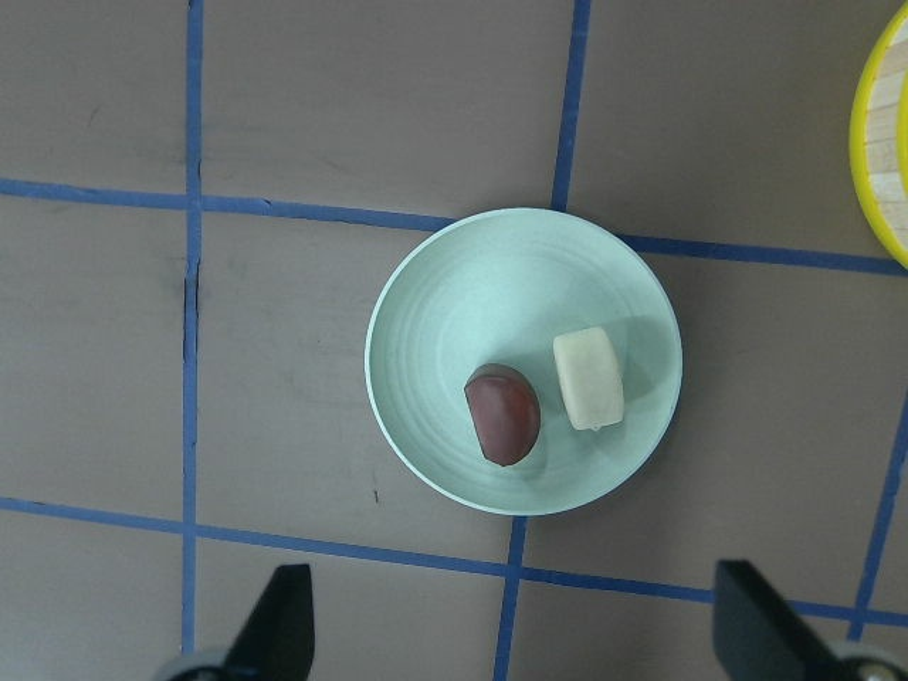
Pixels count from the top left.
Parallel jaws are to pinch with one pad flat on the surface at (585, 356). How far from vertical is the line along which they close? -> 33°
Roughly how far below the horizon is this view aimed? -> 78°
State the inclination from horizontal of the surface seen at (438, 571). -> 0°
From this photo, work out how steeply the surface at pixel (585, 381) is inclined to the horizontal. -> 10°
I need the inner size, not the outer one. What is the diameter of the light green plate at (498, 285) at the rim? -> 19.0 cm
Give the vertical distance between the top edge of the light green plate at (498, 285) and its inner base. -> 2.4 cm
